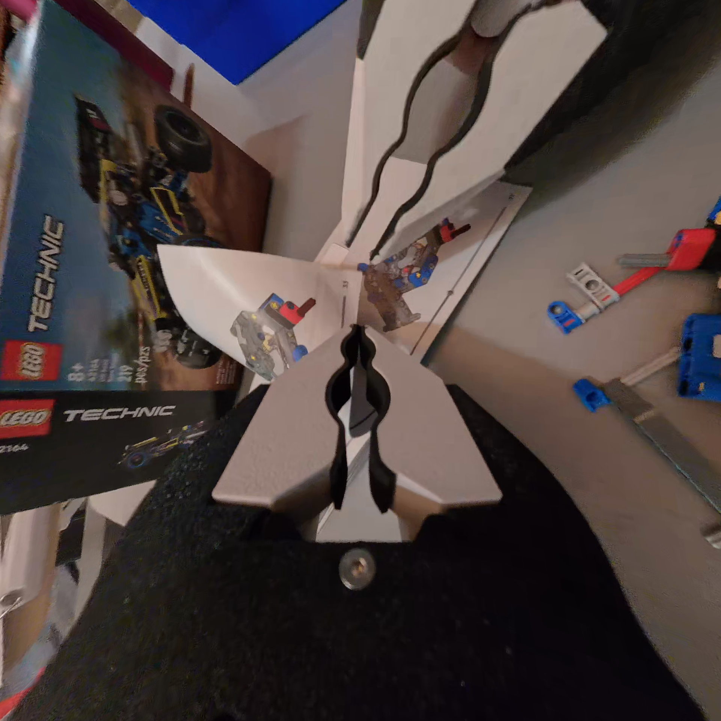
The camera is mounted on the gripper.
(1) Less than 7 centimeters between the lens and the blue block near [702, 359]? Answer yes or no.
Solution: no
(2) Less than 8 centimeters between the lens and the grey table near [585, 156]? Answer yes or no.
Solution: no
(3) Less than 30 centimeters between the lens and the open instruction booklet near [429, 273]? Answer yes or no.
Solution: yes
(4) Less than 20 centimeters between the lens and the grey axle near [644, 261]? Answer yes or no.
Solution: yes
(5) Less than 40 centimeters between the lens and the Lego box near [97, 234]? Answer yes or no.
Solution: yes
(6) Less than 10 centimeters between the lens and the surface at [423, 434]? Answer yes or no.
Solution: yes
